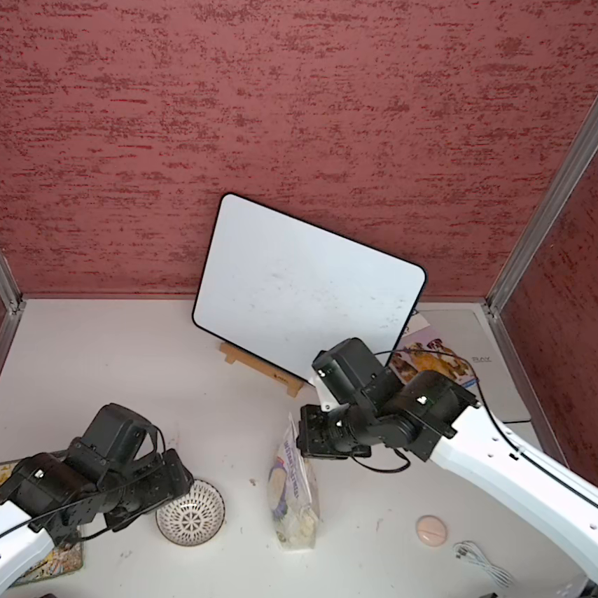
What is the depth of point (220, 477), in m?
0.944
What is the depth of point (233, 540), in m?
0.871
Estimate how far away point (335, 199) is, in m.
1.056
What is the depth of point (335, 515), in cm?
88.6
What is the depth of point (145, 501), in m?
0.653
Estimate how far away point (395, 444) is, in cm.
52.6
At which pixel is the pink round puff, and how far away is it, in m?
(431, 530), 0.865 m
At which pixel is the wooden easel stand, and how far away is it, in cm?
(233, 355), 107.3 cm
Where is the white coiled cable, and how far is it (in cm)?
(470, 551), 84.3 cm
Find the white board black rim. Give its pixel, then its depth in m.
(286, 290), 0.977 m
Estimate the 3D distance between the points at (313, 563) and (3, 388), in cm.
71.4
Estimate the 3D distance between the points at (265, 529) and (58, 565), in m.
0.348
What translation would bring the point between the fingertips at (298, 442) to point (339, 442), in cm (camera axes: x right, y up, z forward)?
3.5, 2.3, -12.1
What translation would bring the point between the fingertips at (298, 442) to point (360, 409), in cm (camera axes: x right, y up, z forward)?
5.1, 7.0, -16.2
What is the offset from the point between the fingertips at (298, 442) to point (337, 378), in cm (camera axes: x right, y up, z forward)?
2.1, 10.8, -17.4
